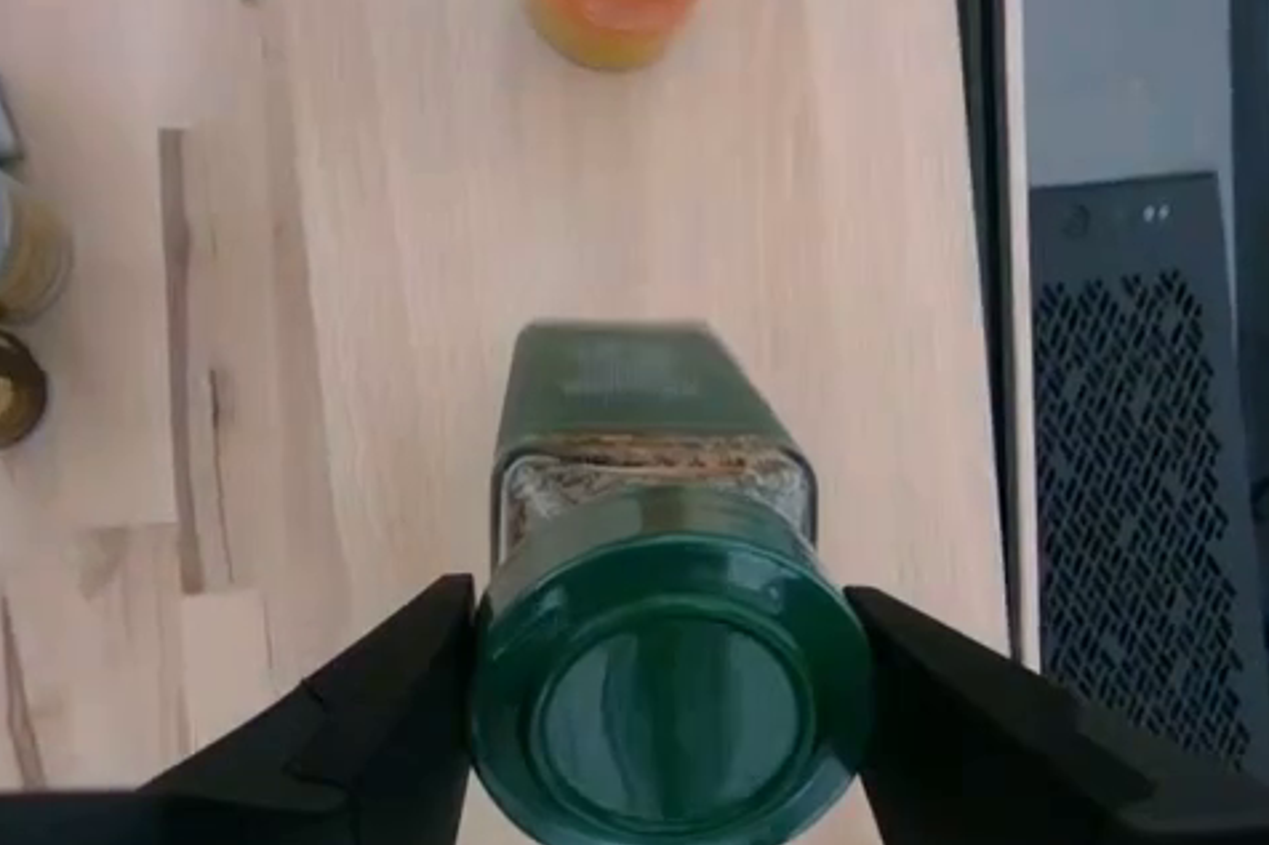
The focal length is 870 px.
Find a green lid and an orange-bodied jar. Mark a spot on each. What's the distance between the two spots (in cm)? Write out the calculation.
Green lid: pixel (670, 689), depth ~ 8.9 cm
Orange-bodied jar: pixel (598, 38), depth ~ 22.3 cm
Difference in the image plane ~ 13.6 cm
Depth difference = 22.3 - 8.9 = 13.4 cm
Distance = sqrt(difference in the image plane**2 + depth difference**2) = sqrt(13.6**2 + 13.4**2) = 19.1 cm
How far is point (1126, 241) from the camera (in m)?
0.595
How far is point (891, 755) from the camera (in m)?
0.089
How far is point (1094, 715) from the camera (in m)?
0.071
